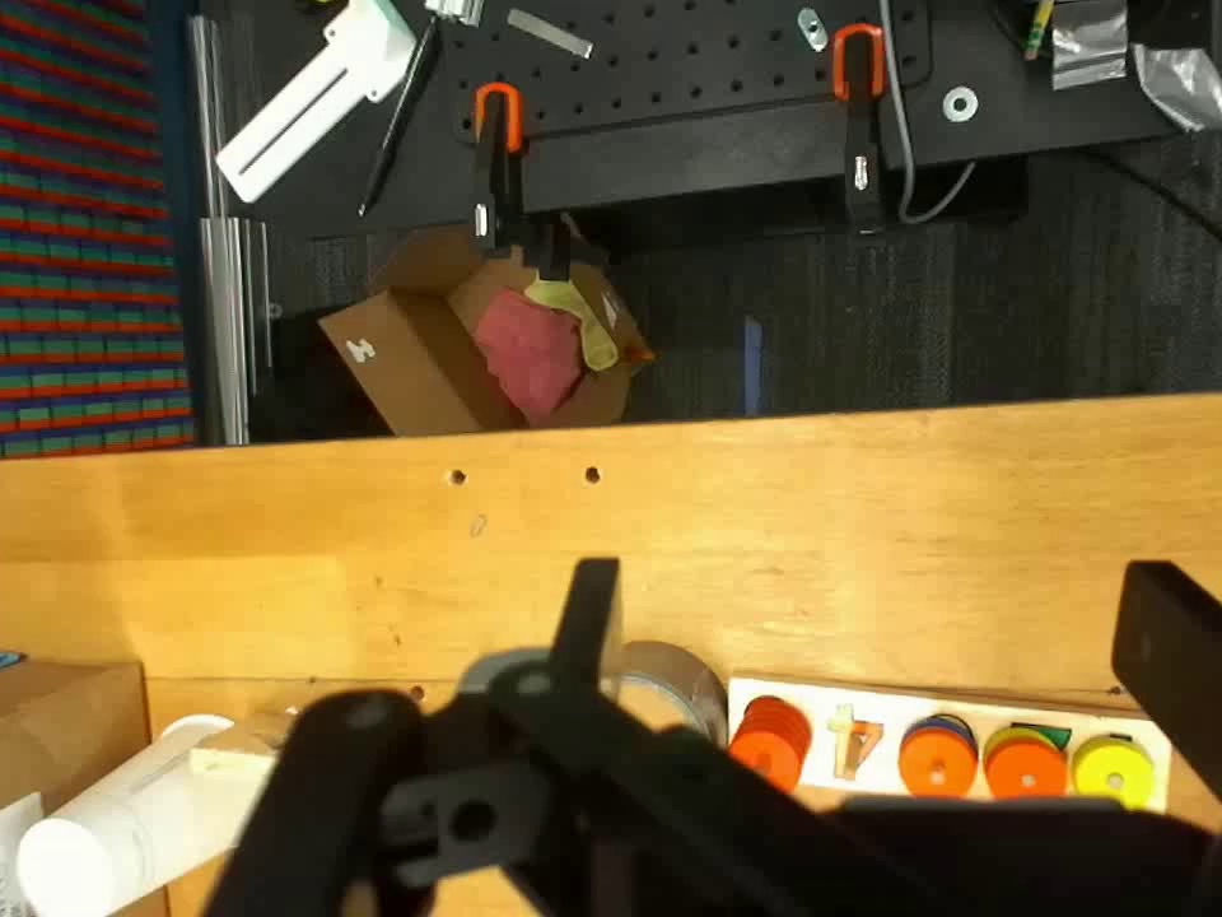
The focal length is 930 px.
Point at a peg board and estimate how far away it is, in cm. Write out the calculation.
Location: (695, 55)
Edge pixels: (433, 75), (805, 42)
Apparent span = sqrt((805 - 433)^2 + (75 - 42)^2) = 373 px
True span ≈ 24.1 cm
Distance from the camera = focal length * true span / apparent span = 930 * 24.1 / 373 = 60.1 cm
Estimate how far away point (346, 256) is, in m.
1.524
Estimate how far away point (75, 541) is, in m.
0.596
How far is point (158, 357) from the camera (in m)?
1.434
